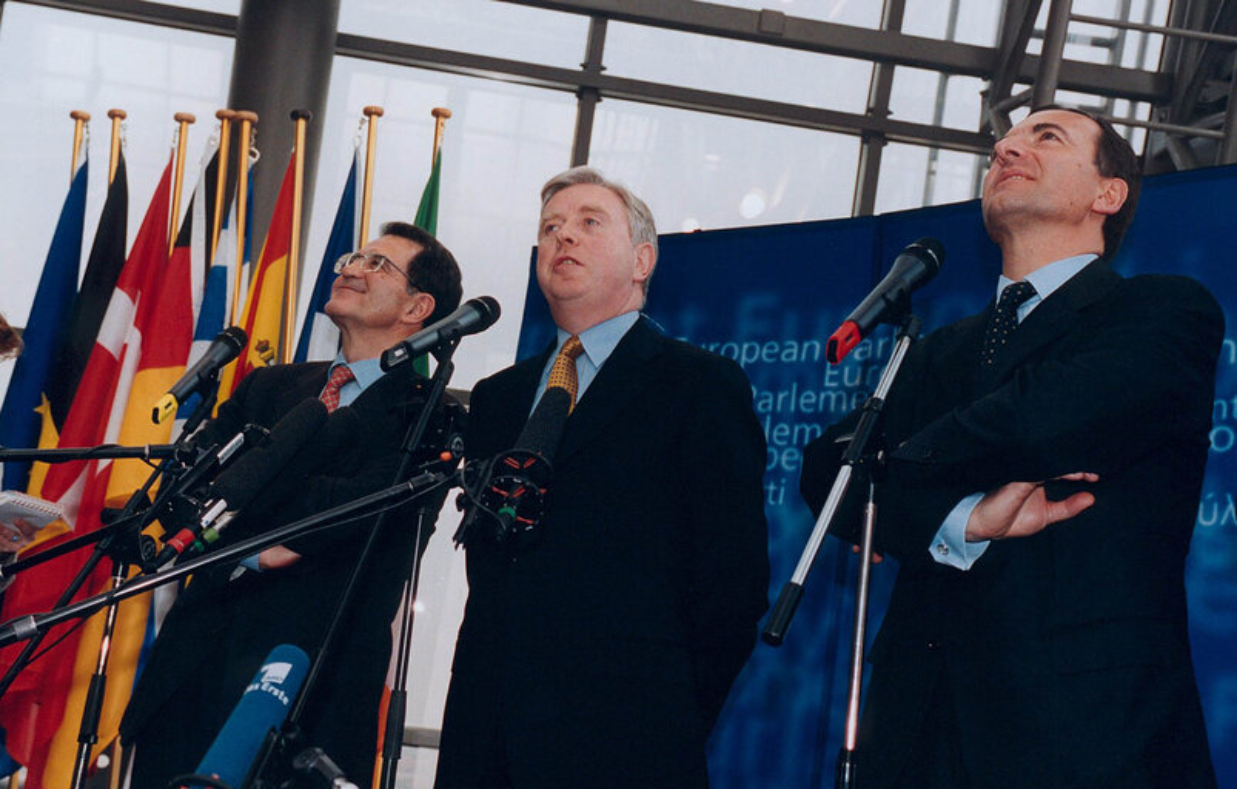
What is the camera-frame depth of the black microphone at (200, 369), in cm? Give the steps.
Edge pixels: (243, 329), (155, 424)
Physical size across the view: about 27.3 cm
Size in the image = sqrt((243 - 155)^2 + (424 - 329)^2) = 129 px
Focal length: about 1310 px
Depth = focal length * physical size / size in the image = 1310 * 27.3 / 129 = 277.2 cm
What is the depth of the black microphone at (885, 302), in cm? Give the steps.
Edge pixels: (938, 241), (833, 365)
Physical size across the view: about 25.8 cm
Size in the image = sqrt((938 - 833)^2 + (365 - 241)^2) = 162 px
Depth = focal length * physical size / size in the image = 1310 * 25.8 / 162 = 208.6 cm
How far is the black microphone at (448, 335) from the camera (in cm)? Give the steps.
Edge pixels: (381, 369), (498, 303)
Physical size across the view: about 24.2 cm
Size in the image = sqrt((498 - 381)^2 + (369 - 303)^2) = 134 px
Depth = focal length * physical size / size in the image = 1310 * 24.2 / 134 = 236.6 cm
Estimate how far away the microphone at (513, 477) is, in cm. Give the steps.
Edge pixels: (553, 386), (512, 546)
Physical size across the view: about 26.5 cm
Size in the image = sqrt((553 - 512)^2 + (546 - 386)^2) = 165 px
Depth = focal length * physical size / size in the image = 1310 * 26.5 / 165 = 210.4 cm
